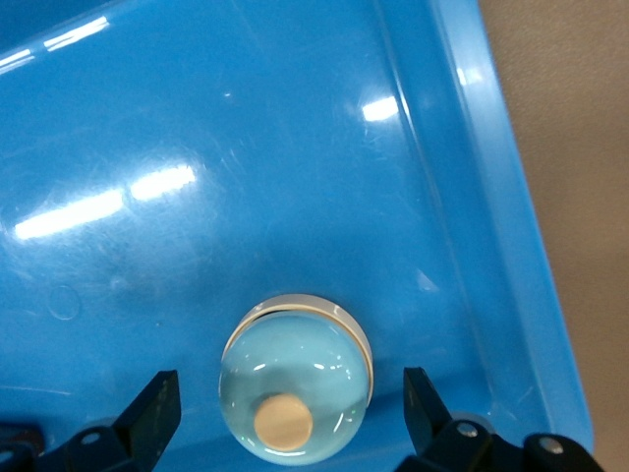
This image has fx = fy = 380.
### The tray floor at pixel (246,147) or the pale-blue bell at pixel (295,379): which one is farther away from the camera?
tray floor

### Estimate the distance between the camera and the point at (509,217). Answer in mm.
126

### Is the distance from the camera to the point at (387,217) smaller than the distance from the camera to the point at (520,311)? Yes or no?
No.

### How far away does the point at (285,76) sit from the point where this was shot? Answer in mm.
152

### Camera distance of the point at (376,181)? Answer in mm.
155

